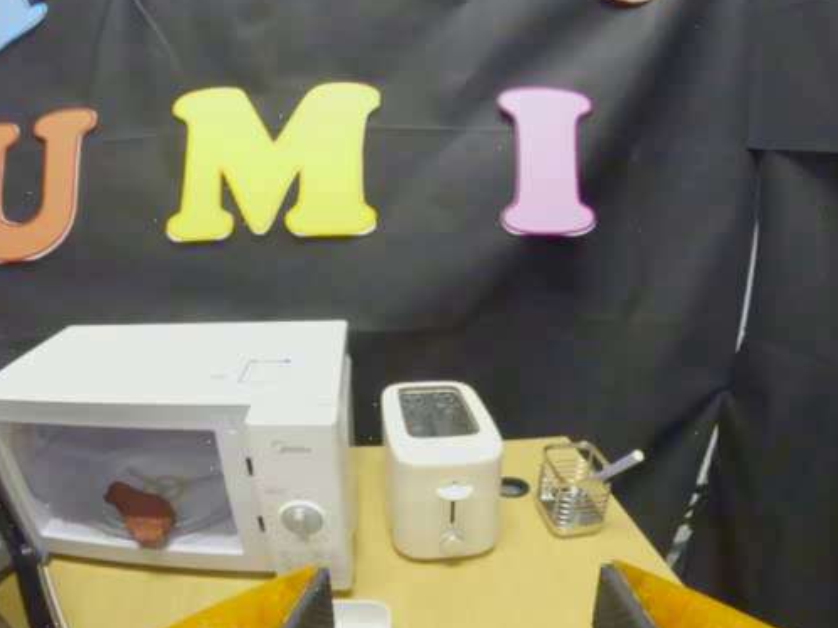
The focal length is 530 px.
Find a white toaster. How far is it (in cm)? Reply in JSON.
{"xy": [434, 423], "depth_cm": 63.4}
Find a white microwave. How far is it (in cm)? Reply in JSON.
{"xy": [98, 457], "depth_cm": 57.8}
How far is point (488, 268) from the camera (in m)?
0.909
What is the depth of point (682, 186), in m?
0.895
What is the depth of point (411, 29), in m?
0.765
